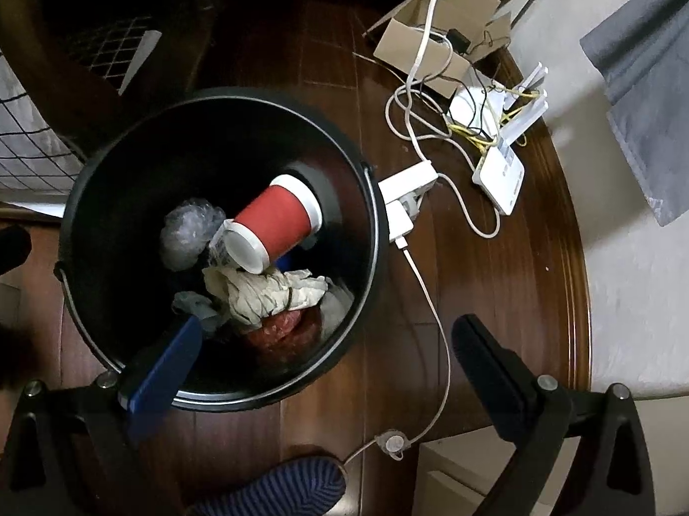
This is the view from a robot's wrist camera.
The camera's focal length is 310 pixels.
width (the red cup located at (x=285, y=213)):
5.7 centimeters.
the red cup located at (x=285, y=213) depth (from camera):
27.8 centimeters.
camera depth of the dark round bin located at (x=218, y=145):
27.5 centimeters.
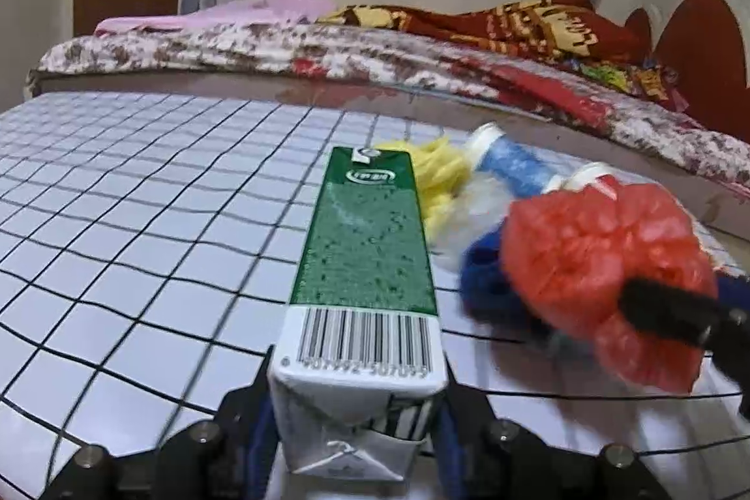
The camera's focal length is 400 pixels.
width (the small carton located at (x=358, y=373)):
3.6 centimeters.
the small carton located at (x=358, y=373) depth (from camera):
8.0 centimeters.
